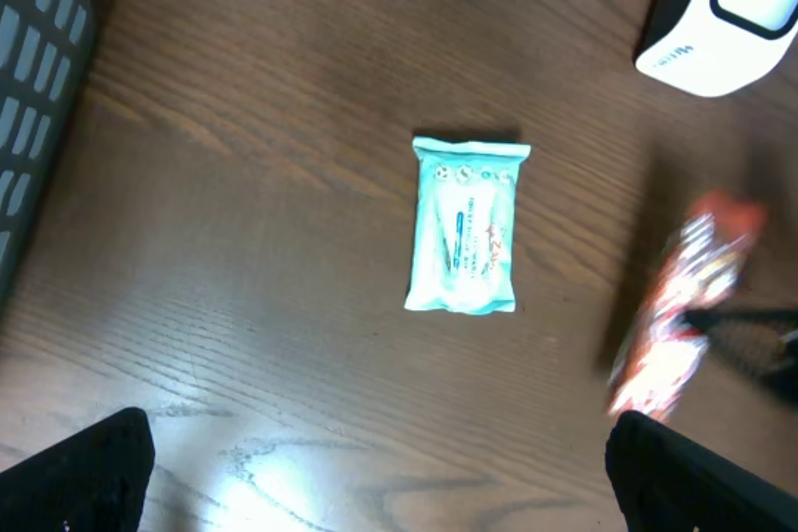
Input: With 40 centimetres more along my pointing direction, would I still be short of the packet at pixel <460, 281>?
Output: No.
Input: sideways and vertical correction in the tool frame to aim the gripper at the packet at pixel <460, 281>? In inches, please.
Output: Right: 2.5 inches, then down: 3.8 inches.
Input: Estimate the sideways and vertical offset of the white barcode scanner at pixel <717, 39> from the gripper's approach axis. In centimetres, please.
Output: Right: 25.1 centimetres, then up: 6.9 centimetres.
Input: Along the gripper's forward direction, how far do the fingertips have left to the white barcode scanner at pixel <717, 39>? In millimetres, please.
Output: 317 millimetres.
